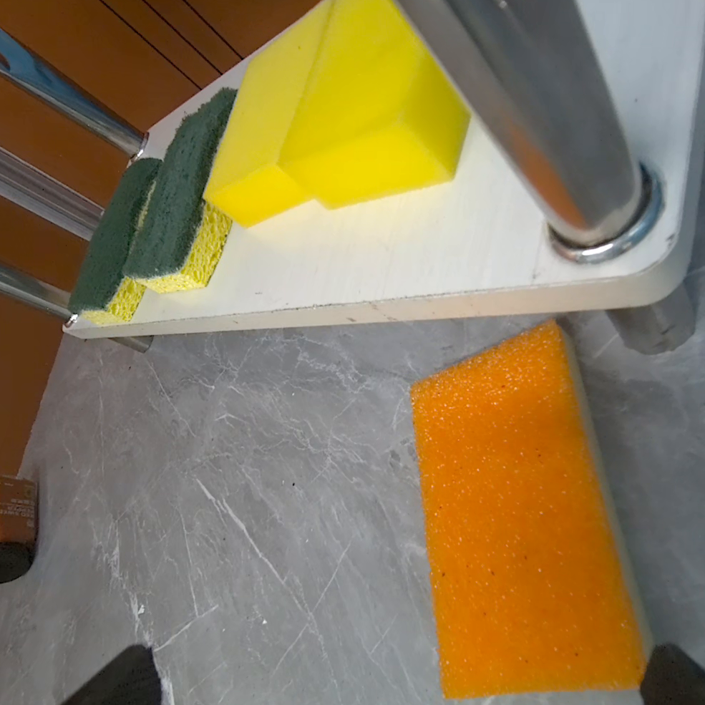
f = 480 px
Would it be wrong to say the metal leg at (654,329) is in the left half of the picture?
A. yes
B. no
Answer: A
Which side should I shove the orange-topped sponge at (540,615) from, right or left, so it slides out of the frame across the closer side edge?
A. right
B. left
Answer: B
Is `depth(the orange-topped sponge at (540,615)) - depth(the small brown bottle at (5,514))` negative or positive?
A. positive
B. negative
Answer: B
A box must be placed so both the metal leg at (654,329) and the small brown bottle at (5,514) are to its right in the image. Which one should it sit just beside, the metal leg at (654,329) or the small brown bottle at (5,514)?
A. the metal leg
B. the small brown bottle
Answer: B
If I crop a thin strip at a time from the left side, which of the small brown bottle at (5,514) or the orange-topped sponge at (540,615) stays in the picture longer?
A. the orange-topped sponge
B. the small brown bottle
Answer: A
